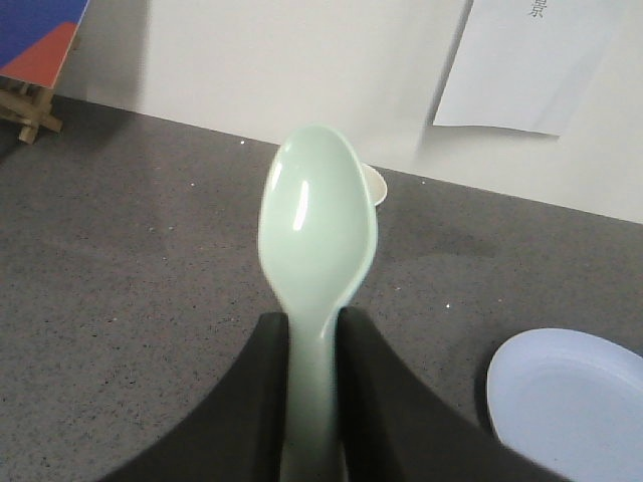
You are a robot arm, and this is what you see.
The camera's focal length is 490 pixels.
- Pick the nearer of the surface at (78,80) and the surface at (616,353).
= surface at (616,353)
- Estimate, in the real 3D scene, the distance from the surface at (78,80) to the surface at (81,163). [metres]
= 0.197
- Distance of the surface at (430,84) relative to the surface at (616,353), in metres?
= 0.404
